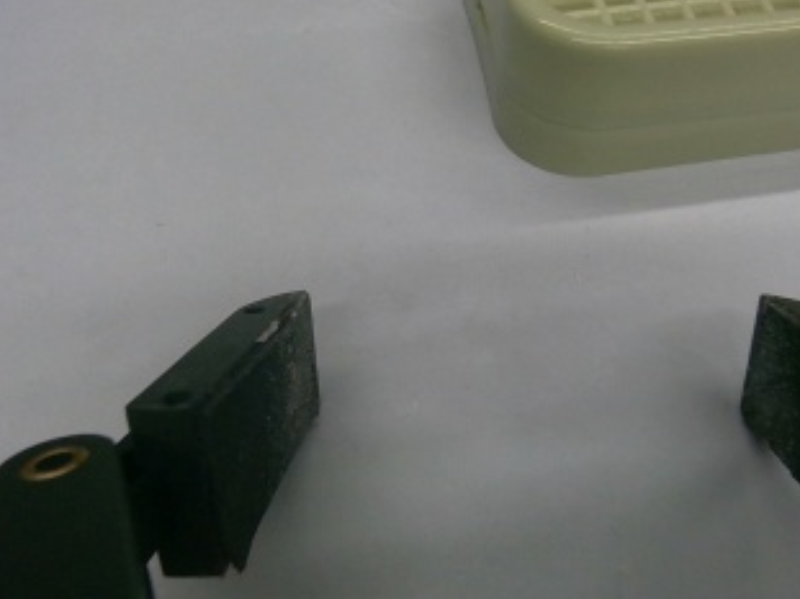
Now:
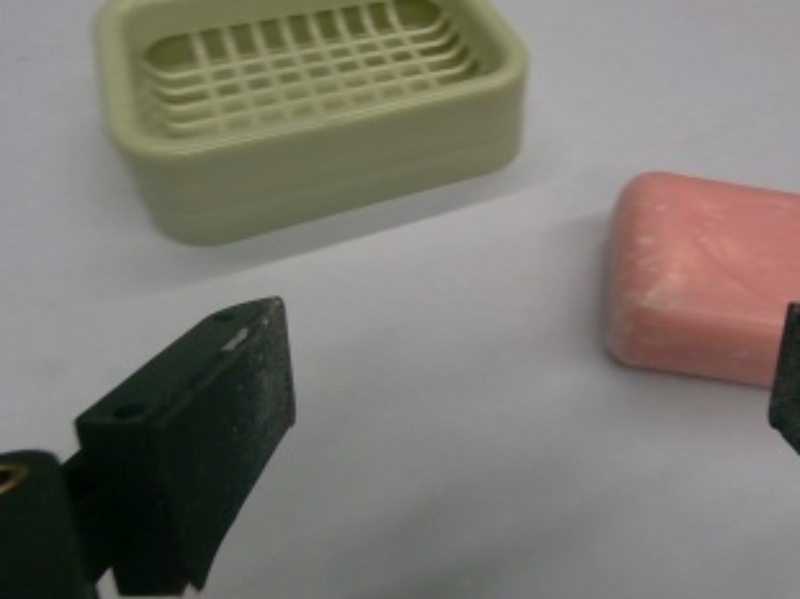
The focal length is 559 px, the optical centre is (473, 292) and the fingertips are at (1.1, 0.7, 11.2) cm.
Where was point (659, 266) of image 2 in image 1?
out of view
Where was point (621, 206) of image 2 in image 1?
out of view
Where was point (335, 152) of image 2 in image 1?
[776, 73]
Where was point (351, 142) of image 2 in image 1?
out of view
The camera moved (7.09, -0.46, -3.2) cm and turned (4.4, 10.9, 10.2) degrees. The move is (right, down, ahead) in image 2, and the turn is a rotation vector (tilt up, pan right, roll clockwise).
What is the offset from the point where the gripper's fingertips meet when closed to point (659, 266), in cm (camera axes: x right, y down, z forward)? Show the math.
In image 1: out of view, so can't triangulate
Depth by eye ≈ 13.3 cm
Right of the camera = (x - centre x) × depth / focal length = (659 - 473) × 13.3 / 559 = 4.4 cm
Down from the camera = (y - centre y) × depth / focal length = (266 - 292) × 13.3 / 559 = -0.6 cm
Offset = (right, down, depth) - fingertips = (4.4, -0.6, 13.3) - (1.1, 0.7, 11.2) = (3.3, -1.3, 2.1) cm
Between the fingers? no
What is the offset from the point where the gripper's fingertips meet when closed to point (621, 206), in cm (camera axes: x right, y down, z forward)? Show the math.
In image 1: out of view, so can't triangulate
Depth by eye ≈ 15.2 cm
Right of the camera = (x - centre x) × depth / focal length = (621 - 473) × 15.2 / 559 = 4.0 cm
Down from the camera = (y - centre y) × depth / focal length = (206 - 292) × 15.2 / 559 = -2.3 cm
Offset = (right, down, depth) - fingertips = (4.0, -2.3, 15.2) - (1.1, 0.7, 11.2) = (2.9, -3.0, 4.0) cm
Between the fingers? no
